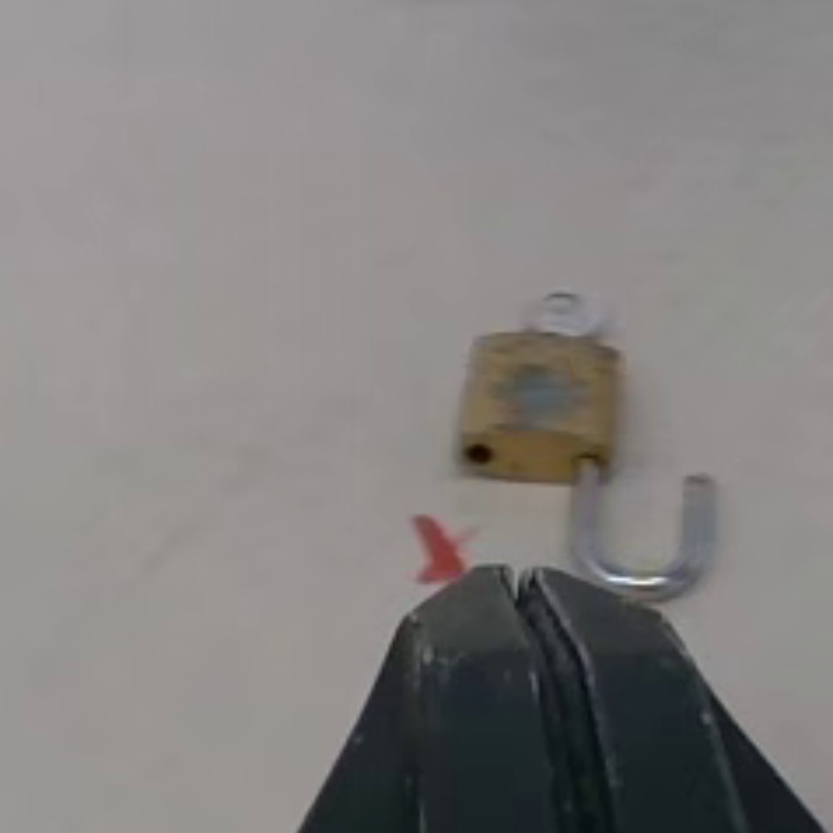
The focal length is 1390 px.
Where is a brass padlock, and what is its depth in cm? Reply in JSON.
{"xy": [537, 418], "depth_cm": 20.3}
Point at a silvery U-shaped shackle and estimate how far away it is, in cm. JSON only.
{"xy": [670, 575], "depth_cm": 18.8}
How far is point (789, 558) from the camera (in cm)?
18.8
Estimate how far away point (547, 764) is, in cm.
6.9
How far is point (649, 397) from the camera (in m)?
0.212
